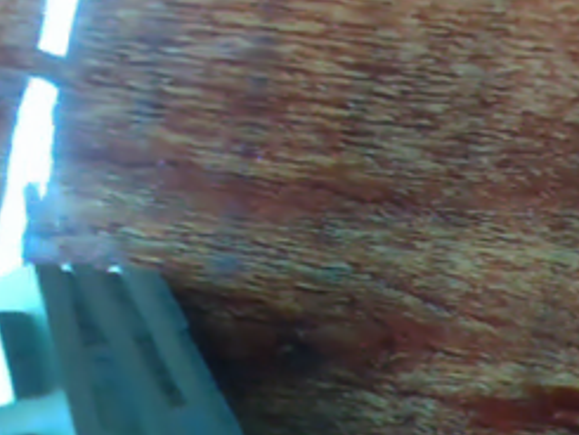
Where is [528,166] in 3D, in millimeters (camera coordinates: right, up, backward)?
(80, 17, -355)

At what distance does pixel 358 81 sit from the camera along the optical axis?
1.241 ft

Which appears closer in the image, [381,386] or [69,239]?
[381,386]

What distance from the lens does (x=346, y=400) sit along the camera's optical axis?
0.372 meters

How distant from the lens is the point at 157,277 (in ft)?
1.290

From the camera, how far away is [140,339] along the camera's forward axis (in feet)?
1.166

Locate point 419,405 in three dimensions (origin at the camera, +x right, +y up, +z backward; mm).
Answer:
(44, -65, -362)

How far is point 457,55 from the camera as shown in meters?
0.366

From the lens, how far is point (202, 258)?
394 mm

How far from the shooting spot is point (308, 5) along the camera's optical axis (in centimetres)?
38.7

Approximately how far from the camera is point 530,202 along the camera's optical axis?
0.354 metres

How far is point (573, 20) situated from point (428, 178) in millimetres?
72

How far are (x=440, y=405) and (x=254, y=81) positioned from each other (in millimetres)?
134

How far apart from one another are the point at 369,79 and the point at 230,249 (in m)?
0.079

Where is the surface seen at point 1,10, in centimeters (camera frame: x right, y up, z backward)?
(-10.8, 7.8, -43.0)

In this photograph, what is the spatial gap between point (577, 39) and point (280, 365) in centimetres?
15.3

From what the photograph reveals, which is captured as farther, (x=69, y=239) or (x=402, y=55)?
(x=69, y=239)

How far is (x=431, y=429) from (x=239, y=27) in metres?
0.159

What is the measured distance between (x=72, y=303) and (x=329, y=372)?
0.312ft

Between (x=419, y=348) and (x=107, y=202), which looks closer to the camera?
(x=419, y=348)

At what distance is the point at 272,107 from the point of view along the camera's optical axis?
389 millimetres
